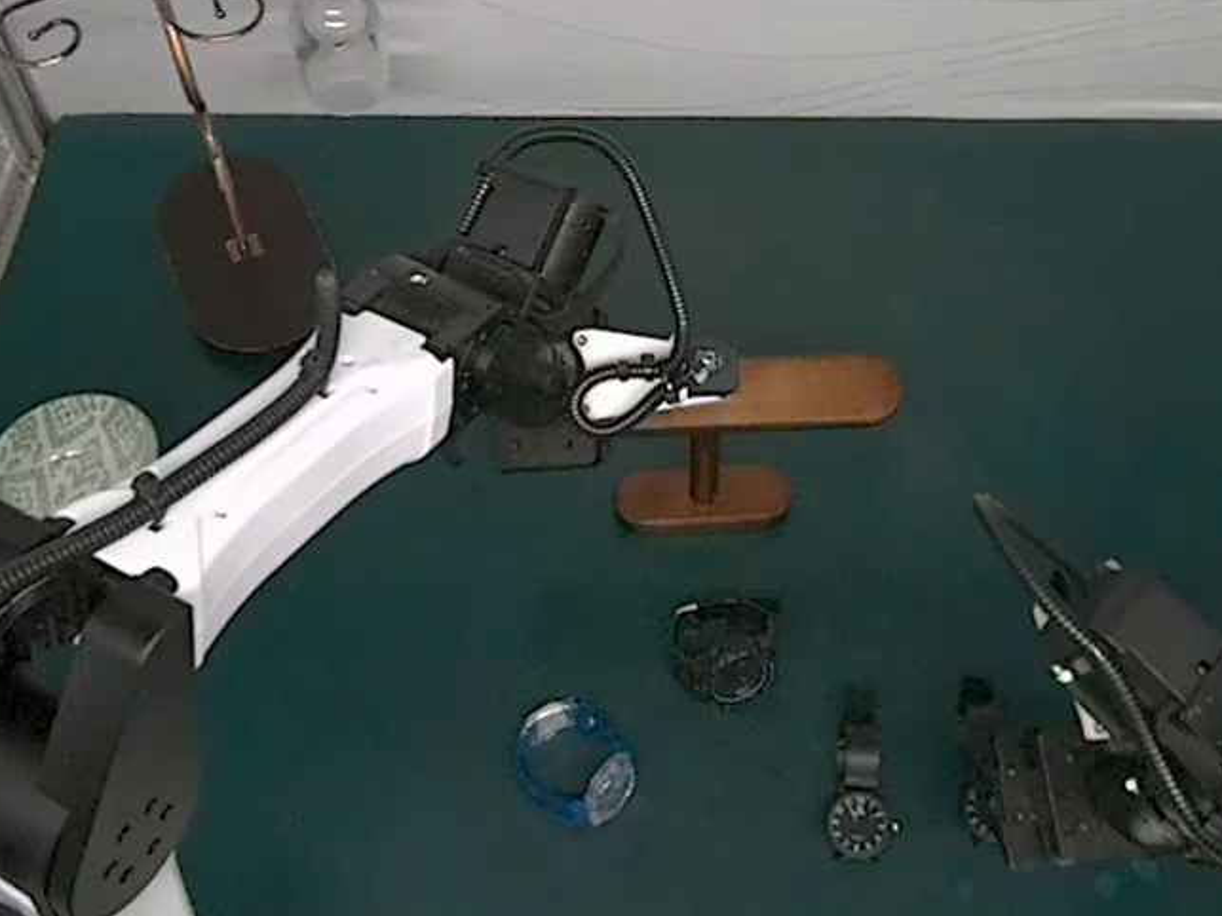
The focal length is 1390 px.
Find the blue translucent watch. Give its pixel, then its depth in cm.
(567, 753), 88.0 cm
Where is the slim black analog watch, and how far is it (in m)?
(859, 825), 0.842 m
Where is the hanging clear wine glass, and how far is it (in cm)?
(337, 27), 99.6 cm
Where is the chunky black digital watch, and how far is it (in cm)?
(725, 647), 87.7 cm
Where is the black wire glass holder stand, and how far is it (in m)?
(246, 242), 1.134 m
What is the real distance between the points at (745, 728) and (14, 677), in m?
0.508
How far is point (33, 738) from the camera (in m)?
0.484
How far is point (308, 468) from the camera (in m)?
0.545
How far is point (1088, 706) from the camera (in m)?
0.618
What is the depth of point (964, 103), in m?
1.231
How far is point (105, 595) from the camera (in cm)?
49.4
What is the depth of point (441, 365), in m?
0.611
